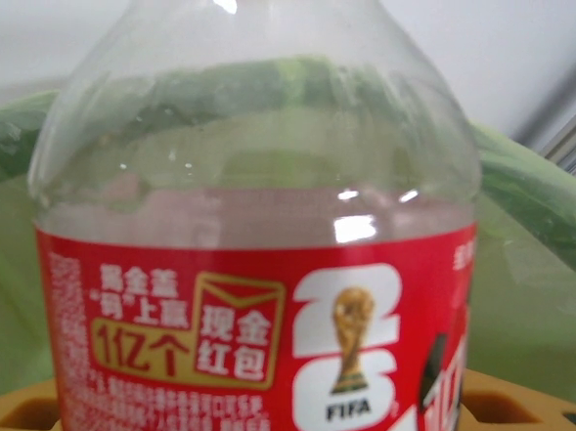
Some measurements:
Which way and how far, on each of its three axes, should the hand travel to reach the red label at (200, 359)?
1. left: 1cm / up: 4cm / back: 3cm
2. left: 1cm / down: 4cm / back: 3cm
1. left: 1cm / up: 4cm / back: 3cm
